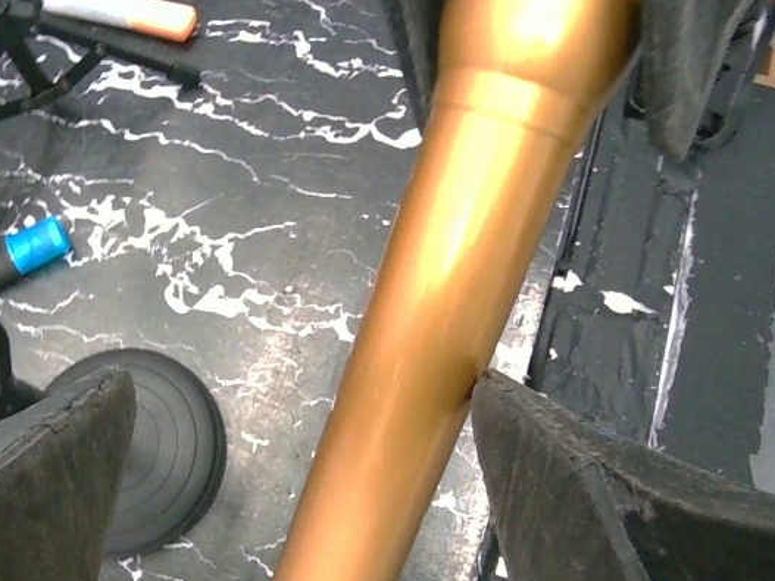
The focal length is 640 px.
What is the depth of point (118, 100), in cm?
43.3
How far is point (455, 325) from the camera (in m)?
0.140
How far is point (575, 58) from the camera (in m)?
0.124
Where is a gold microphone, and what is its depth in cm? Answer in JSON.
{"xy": [540, 5], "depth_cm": 12.2}
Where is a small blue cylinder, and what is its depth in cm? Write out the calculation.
Location: (38, 244)
Endpoints: (11, 258), (65, 231)
Apparent size = √((65 - 11)² + (258 - 231)²) = 60 px
Real size ≈ 3.6 cm
Depth = focal length · real size / apparent size = 640 · 3.6 / 60 = 38.4 cm
